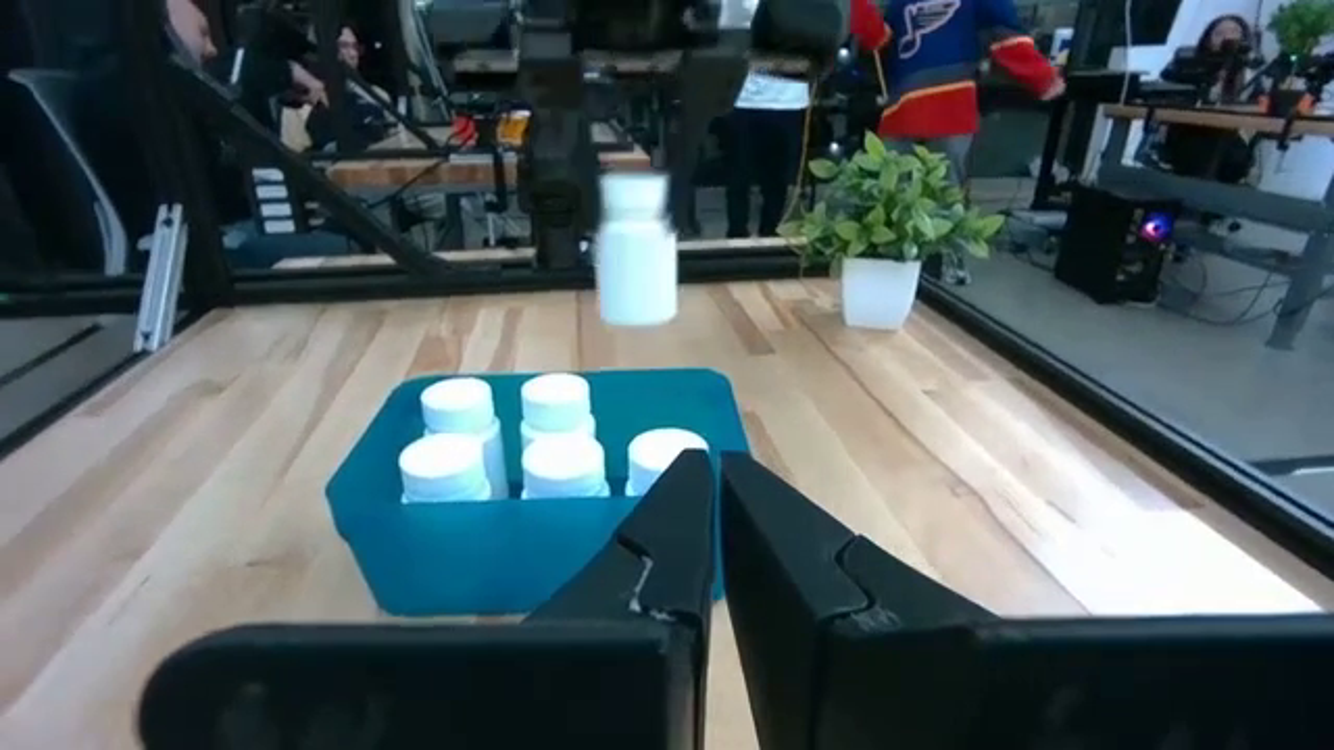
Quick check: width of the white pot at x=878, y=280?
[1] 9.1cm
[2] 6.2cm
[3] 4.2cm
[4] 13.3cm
2
